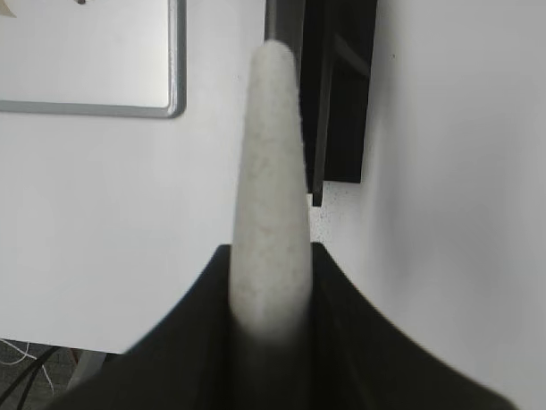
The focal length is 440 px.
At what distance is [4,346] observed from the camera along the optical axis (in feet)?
4.11

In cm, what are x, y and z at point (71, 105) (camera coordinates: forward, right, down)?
(34.1, -15.7, -7.7)

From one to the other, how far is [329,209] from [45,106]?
236mm

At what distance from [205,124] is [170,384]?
29.0 centimetres

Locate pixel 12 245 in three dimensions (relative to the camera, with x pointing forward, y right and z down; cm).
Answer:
(37.5, -21.9, 3.4)

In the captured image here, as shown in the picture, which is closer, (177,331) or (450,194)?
(177,331)

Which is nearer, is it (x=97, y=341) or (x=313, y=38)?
(x=313, y=38)

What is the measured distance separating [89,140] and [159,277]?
0.406 ft

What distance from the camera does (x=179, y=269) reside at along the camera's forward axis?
364 mm

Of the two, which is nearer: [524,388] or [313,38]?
[313,38]

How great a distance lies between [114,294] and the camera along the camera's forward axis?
0.37 meters

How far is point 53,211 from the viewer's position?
1.198ft

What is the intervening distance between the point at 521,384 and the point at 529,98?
22.1cm

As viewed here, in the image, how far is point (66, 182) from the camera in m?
0.36

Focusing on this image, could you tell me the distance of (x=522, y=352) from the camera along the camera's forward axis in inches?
13.69

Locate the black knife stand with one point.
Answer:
(332, 79)

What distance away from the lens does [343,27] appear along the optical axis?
30.9cm

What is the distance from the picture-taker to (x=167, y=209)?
355 millimetres
